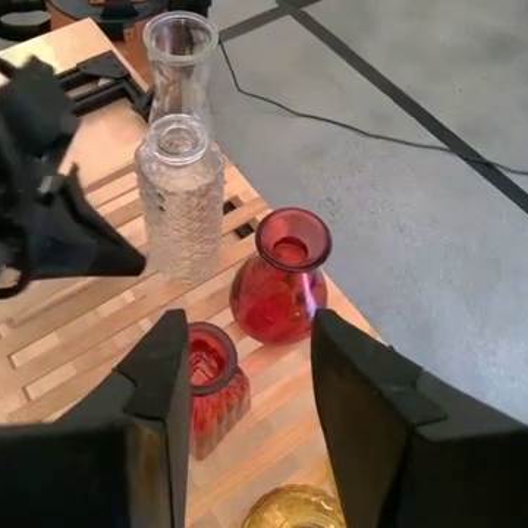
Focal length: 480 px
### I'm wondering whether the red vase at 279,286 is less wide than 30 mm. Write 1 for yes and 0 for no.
0

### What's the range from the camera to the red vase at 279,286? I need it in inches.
The red vase at 279,286 sits about 11.7 in away.

